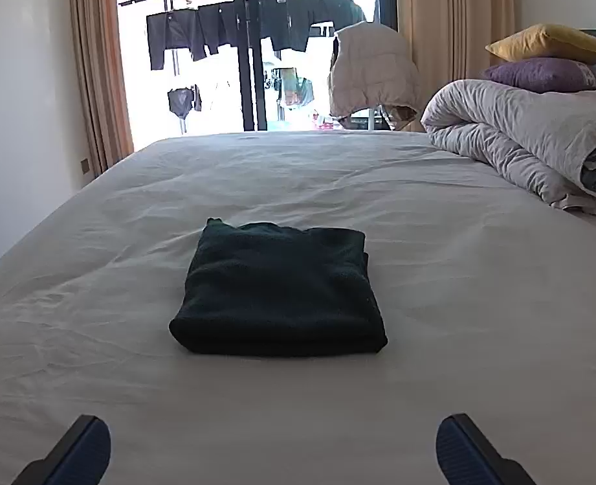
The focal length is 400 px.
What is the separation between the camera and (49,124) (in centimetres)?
186.9

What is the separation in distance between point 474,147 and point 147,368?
1327 millimetres

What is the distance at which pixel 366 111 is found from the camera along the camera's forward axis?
8.034 feet

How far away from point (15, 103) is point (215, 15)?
2.28 metres

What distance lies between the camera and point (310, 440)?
1.066 feet

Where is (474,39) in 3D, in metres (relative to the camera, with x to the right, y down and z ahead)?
(1.242, -1.470, 2.339)

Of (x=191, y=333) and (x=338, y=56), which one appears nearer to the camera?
(x=191, y=333)

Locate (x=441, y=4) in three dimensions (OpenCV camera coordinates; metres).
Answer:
(0.990, -1.670, 2.248)

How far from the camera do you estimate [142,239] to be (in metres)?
0.71

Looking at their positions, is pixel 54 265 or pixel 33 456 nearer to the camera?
pixel 33 456

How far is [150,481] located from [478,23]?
10.009 feet

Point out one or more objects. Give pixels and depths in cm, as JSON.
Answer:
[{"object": "rolled grey duvet", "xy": [567, 144], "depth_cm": 84.0}, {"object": "yellow cushion", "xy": [555, 41], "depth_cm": 101.6}, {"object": "purple cushion", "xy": [549, 76], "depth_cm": 100.3}, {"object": "garment", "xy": [277, 289], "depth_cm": 49.3}, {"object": "bed", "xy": [271, 465], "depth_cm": 30.0}]

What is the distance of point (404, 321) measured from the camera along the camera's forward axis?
492mm

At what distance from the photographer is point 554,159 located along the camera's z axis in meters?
0.90

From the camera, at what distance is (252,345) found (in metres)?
0.43

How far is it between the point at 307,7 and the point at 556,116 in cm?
274.2

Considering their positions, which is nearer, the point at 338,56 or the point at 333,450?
the point at 333,450

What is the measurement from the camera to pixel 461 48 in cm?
236.9
